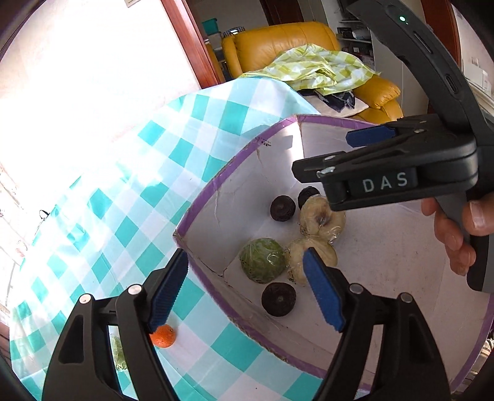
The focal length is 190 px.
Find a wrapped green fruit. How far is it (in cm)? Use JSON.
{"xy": [262, 264], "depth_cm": 21.9}
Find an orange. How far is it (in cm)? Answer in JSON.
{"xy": [164, 336], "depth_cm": 18.1}
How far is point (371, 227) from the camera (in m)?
0.22
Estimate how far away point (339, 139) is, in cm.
24.6
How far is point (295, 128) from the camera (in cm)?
27.0
